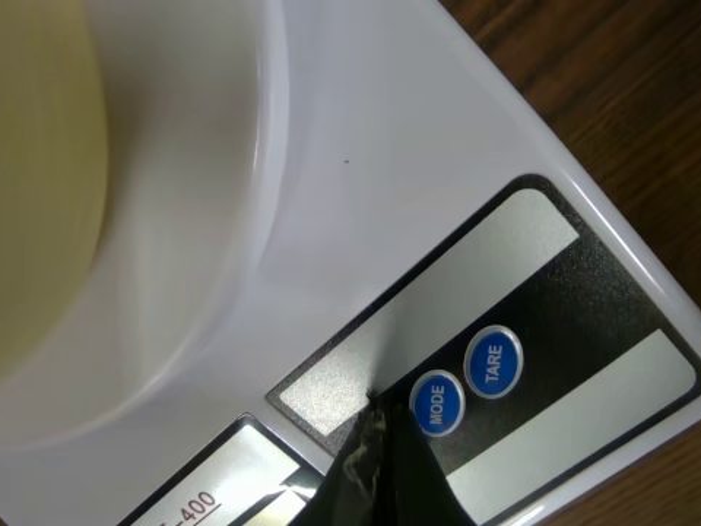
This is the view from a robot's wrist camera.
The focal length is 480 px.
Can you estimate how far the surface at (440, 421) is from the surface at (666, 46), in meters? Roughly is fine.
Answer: 0.09 meters
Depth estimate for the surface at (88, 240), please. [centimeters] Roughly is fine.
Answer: 8 centimeters
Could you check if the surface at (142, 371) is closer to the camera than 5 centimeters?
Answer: nope
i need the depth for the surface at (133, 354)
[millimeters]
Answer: 87 millimeters
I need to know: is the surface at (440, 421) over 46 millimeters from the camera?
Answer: yep
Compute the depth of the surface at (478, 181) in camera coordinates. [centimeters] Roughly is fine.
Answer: 8 centimeters
